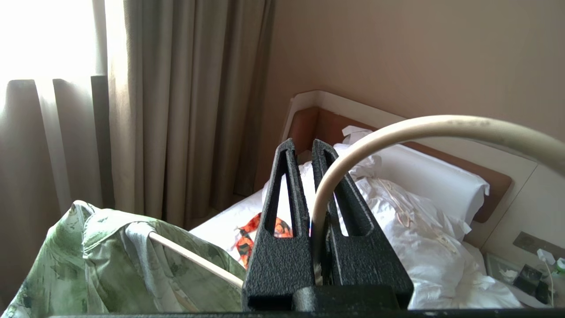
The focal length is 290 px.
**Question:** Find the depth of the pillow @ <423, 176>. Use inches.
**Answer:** Depth: 53 inches.

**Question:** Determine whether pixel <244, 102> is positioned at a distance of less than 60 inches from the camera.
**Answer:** no

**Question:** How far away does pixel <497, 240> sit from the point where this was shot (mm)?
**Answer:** Maybe 1578 millimetres.

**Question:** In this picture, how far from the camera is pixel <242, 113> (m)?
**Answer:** The camera is 2.16 metres from pixel <242, 113>.

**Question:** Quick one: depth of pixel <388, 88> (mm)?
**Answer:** Estimated at 1616 millimetres.

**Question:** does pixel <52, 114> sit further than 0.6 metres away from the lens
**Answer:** yes

